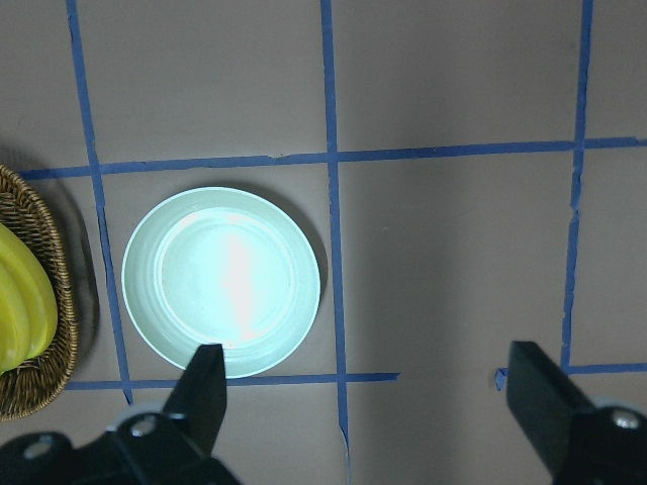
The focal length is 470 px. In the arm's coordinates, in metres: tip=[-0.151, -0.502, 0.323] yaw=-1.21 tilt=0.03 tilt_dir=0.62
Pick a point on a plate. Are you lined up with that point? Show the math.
Plate: at (220, 270)
Going straight down, the gripper lands at: (352, 221)
Gap right in the picture: about -0.134 m
Gap up in the picture: about -0.048 m
Picture right, in the arm's axes = (cos(yaw), sin(yaw)) = (cos(-1.21), sin(-1.21)) = (0.353, -0.936)
Picture up, in the arm's axes = (-sin(yaw), cos(yaw)) = (0.936, 0.353)
Move = gap right * picture right + gap up * picture up = -0.134 * (0.353, -0.936) + (-0.048) * (0.936, 0.353) = (-0.092, 0.108) m
Target = tip + move = (-0.151, -0.502) + (-0.092, 0.108) = (-0.243, -0.394) m
Length of the move = sqrt((-0.092)^2 + 0.108^2) = 0.142 m
Lined up (within 0.02 m)? 0.142 >= 0.02, so no
